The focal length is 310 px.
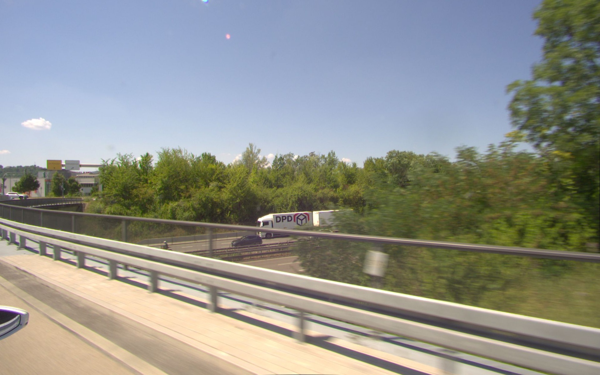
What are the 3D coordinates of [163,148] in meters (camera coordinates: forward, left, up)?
(60.59, 27.03, 8.50)

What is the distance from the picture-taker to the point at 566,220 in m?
7.94

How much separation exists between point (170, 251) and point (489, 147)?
10.5 m

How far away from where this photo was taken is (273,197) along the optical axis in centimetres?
6191

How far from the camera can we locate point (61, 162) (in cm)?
6412

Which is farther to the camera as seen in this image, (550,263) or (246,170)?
(246,170)

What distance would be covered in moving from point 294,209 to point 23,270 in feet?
180

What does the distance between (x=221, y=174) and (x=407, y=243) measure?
186 feet

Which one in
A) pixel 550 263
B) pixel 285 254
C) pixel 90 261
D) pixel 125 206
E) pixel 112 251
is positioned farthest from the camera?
pixel 125 206

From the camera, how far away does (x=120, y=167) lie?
55.7 m

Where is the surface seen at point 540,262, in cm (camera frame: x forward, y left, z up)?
(756, -593, -165)

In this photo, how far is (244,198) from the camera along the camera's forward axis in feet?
189

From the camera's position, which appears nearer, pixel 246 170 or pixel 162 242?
pixel 162 242

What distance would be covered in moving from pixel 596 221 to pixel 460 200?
3.17 m

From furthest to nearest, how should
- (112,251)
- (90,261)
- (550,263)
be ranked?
1. (550,263)
2. (90,261)
3. (112,251)

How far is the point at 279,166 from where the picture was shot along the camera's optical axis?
261ft

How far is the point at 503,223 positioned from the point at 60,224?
1149 centimetres

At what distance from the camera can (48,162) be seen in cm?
6421

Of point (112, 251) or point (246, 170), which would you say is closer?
point (112, 251)

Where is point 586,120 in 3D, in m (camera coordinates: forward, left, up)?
(7.65, -7.13, 1.75)

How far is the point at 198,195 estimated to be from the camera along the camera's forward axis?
185ft

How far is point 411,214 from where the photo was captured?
8.22m

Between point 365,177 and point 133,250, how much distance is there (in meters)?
71.0
